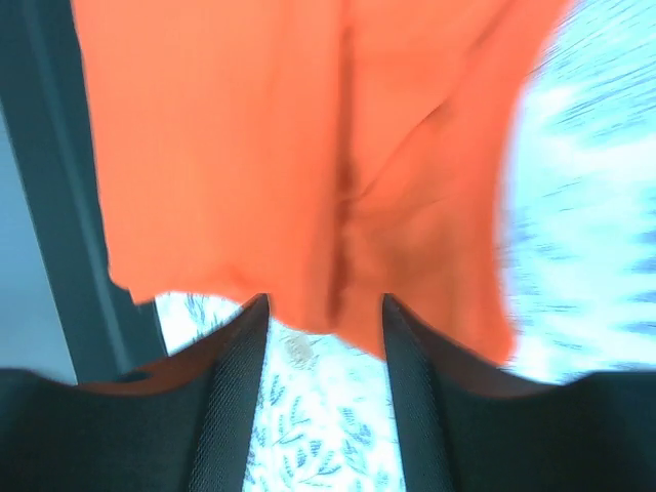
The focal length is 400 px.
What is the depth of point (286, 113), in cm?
18.9
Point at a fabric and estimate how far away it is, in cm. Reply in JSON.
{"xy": [297, 151], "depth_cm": 19.1}
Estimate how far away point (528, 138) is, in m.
0.176
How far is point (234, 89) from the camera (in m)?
0.196
